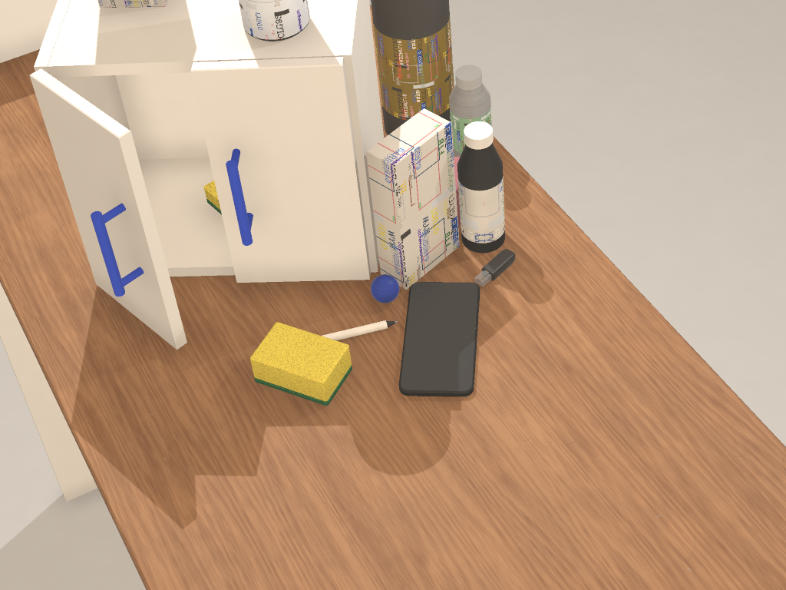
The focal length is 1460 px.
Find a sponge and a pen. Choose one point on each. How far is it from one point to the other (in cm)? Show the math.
Sponge: at (302, 363), depth ≈ 146.0 cm
Pen: at (360, 330), depth ≈ 152.7 cm
Difference in the image plane ≈ 6.5 cm
Depth difference = 152.7 − 146.0 = 6.7 cm
Total distance = √(difference in the image plane² + depth difference²) = √(6.5² + 6.7²) = 9.3 cm
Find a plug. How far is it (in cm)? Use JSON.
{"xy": [495, 266], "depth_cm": 157.1}
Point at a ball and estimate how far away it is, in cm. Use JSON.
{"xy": [384, 288], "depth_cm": 154.1}
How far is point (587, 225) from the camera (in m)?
2.90
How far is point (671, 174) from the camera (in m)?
2.99
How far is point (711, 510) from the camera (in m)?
1.34
